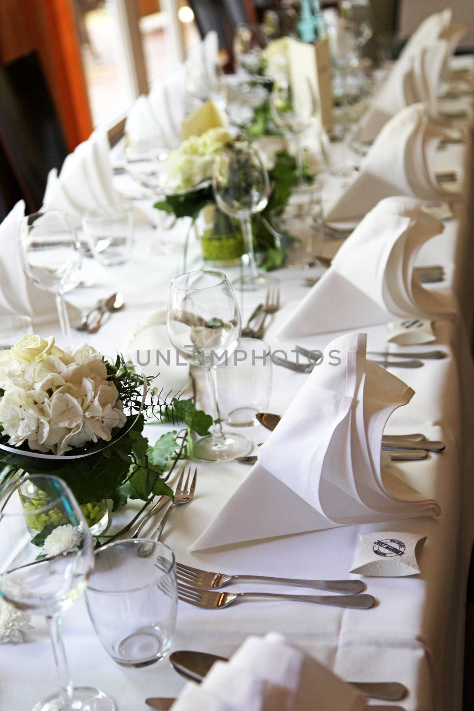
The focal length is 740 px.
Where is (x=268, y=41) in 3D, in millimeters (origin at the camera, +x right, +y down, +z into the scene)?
(154, -1510, 3559)

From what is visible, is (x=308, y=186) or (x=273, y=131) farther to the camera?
(x=273, y=131)

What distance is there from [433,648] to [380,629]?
0.06 meters

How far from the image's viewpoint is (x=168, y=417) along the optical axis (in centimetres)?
115

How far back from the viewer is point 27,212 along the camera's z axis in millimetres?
2561

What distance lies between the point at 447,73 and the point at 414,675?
331 centimetres

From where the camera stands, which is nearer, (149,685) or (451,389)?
(149,685)

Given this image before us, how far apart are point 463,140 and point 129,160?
1.37 meters

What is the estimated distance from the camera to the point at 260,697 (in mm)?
519

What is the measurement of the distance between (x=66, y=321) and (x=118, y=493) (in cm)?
52

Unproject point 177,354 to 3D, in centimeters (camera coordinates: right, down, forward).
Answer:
(-10, 0, 123)

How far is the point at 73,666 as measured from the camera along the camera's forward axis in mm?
783

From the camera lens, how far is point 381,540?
88 centimetres

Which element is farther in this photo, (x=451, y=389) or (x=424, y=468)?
(x=451, y=389)

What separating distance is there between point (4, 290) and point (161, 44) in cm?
921

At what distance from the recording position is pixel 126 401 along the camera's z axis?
0.93 metres

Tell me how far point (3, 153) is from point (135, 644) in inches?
89.1

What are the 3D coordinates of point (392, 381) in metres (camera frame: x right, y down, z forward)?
(0.20, 0.03, 0.96)

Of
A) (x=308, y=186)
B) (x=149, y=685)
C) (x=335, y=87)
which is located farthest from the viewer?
(x=335, y=87)

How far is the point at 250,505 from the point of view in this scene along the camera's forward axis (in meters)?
0.94

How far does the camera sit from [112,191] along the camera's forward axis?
6.44 ft

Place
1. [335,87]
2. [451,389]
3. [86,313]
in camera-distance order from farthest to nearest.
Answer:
[335,87] > [86,313] > [451,389]

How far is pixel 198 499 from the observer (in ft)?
3.36
